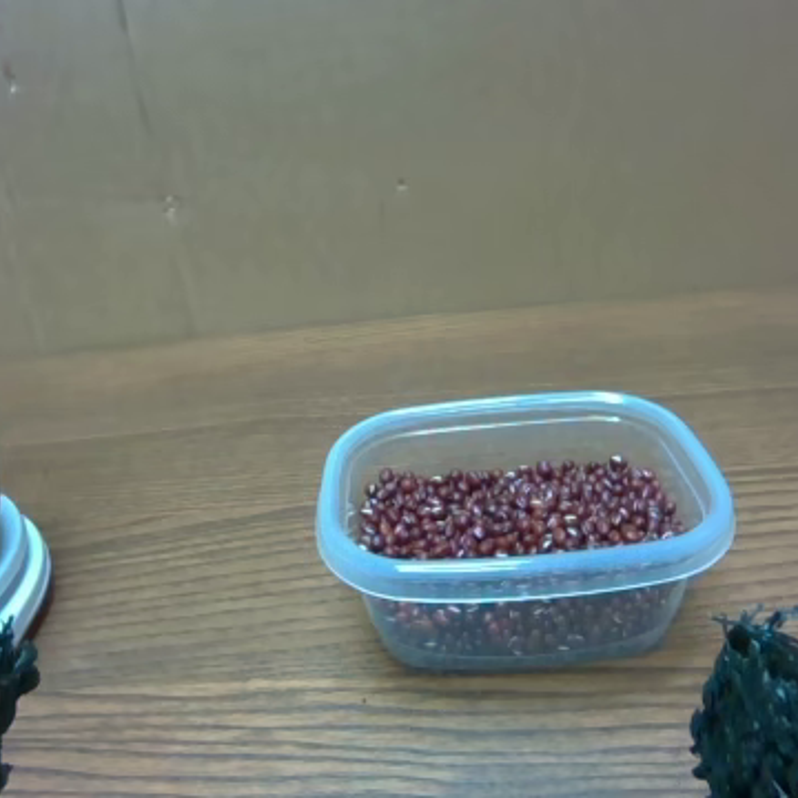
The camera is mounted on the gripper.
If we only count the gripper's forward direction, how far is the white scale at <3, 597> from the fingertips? 7.4 inches from the fingertips.
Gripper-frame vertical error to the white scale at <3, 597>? Go 5.9 inches down.
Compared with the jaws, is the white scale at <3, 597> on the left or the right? The white scale at <3, 597>? left.
